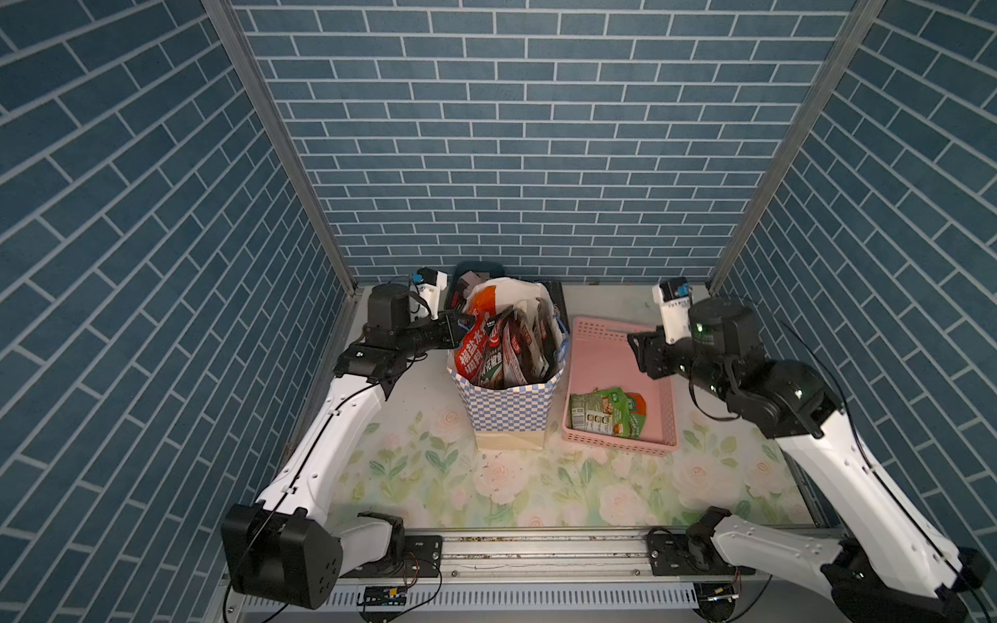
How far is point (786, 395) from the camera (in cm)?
40.7
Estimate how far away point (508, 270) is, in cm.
121.7
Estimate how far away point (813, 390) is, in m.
0.418
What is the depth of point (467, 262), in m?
1.217
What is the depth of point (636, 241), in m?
1.153
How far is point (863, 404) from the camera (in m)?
0.741
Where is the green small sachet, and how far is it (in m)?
(616, 411), 0.907 m
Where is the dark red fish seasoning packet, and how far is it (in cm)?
(548, 337), 79.8 cm
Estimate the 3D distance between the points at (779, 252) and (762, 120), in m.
0.321
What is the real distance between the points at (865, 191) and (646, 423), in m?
0.642
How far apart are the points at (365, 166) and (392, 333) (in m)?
0.598
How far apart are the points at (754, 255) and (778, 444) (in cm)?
81.2
